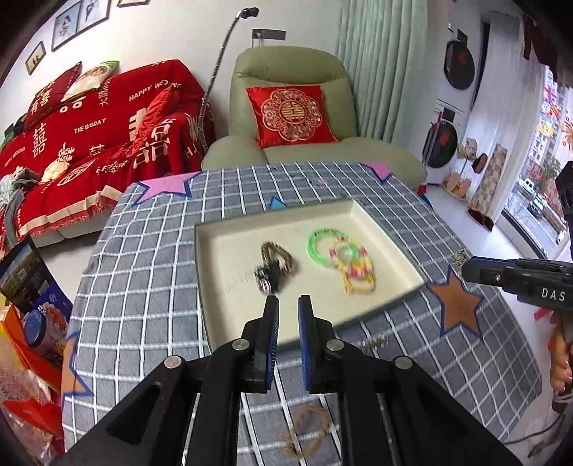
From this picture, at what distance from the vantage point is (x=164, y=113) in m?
0.793

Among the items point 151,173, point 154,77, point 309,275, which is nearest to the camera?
point 309,275

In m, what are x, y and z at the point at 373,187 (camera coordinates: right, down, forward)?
(0.214, -0.147, 0.520)

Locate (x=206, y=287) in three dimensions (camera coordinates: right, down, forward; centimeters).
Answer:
(-10.7, 5.4, 26.9)

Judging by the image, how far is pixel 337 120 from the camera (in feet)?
3.693

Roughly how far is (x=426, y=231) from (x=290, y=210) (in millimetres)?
297

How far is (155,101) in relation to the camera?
2.460ft

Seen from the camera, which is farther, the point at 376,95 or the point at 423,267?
the point at 376,95

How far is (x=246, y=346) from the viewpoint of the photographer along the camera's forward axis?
2.86 inches

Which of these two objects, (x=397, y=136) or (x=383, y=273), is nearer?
(x=383, y=273)

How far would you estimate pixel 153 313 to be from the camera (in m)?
0.239

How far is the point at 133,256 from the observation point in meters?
0.303

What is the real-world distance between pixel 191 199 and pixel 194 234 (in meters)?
0.164

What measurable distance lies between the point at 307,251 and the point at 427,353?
230mm

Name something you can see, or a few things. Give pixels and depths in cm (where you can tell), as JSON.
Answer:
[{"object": "green bangle", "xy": [320, 246]}, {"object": "dark brown bracelet", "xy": [288, 261]}, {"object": "cream tray", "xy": [222, 247], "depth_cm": 33.1}, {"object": "thin brown cord bracelet", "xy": [307, 433]}, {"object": "green armchair", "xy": [289, 64], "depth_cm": 97.5}, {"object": "red sofa", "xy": [89, 143]}]

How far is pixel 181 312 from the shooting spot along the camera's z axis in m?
0.247

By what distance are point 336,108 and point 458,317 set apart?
1254 millimetres

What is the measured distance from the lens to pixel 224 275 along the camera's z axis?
11.47 inches
